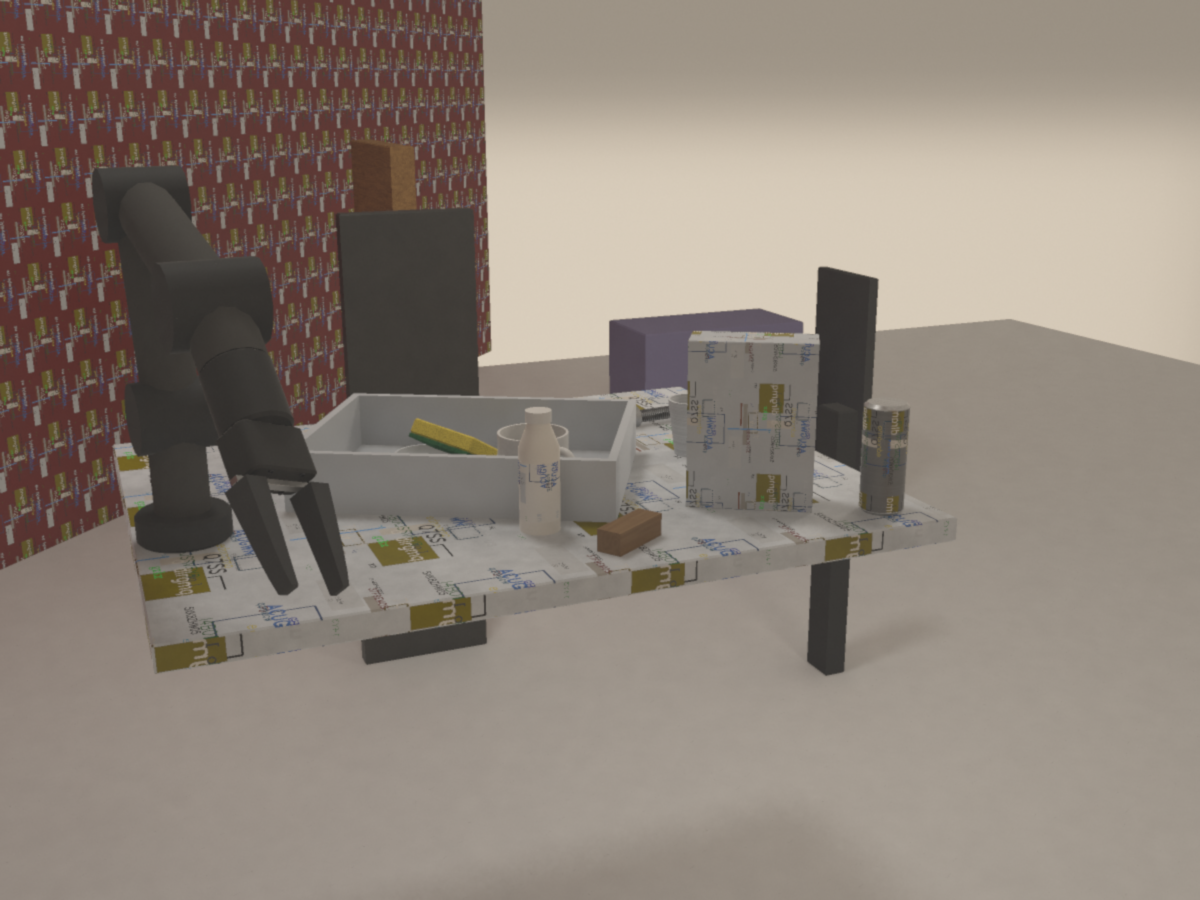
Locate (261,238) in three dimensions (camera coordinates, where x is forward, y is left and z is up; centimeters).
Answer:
(465.7, 123.8, 77.3)

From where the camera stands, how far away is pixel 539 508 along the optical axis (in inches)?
56.78

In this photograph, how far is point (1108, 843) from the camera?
2.317m

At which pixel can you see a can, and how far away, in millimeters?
(884, 456), 1488 millimeters

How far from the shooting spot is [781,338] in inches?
59.05

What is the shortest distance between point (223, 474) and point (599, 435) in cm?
50.7

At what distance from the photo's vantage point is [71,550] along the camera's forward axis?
3.795 meters

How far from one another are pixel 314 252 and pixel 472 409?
3422 millimetres

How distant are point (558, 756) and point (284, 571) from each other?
1713 millimetres

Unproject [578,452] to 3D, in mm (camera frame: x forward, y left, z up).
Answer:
(1767, 30, -3)

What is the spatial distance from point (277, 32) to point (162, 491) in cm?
365.5

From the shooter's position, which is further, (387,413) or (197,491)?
(387,413)

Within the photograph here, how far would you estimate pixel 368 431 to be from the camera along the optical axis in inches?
70.97

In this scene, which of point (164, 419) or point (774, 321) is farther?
point (774, 321)

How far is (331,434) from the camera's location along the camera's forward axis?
1671 mm

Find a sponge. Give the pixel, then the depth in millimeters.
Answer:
(449,440), 1594 millimeters

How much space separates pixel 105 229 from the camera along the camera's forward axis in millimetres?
1361

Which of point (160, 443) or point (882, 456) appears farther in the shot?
point (882, 456)

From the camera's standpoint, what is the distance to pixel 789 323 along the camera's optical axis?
3.816 meters
